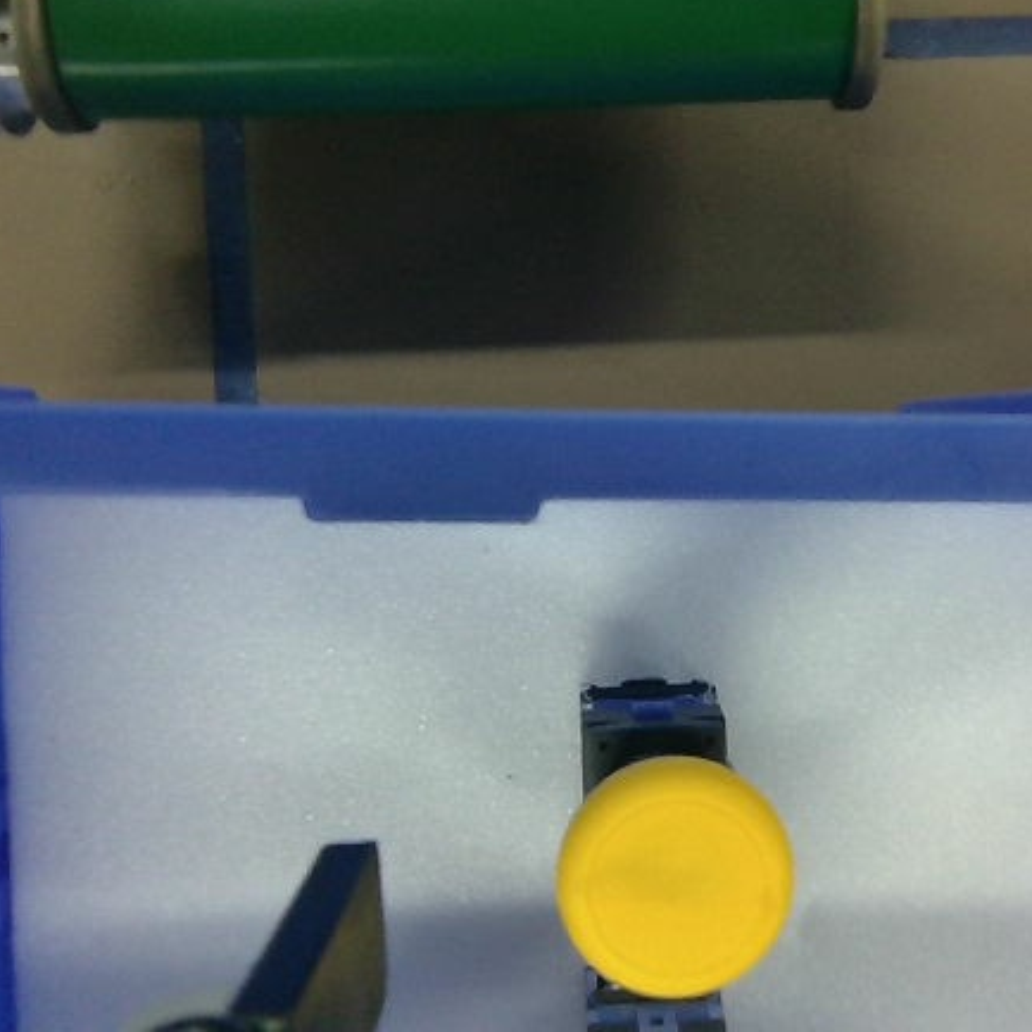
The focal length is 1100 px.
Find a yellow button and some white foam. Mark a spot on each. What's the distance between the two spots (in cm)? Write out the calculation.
Yellow button: at (676, 866), depth ~ 19.4 cm
White foam: at (253, 686), depth ~ 25.5 cm
Offset in the image plane ~ 9.7 cm
Depth offset = 25.5 - 19.4 = 6.1 cm
Distance = sqrt(offset in the image plane**2 + depth offset**2) = sqrt(9.7**2 + 6.1**2) = 11.5 cm
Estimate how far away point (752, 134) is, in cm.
27.6
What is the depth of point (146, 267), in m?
0.273
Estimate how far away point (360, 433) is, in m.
0.138
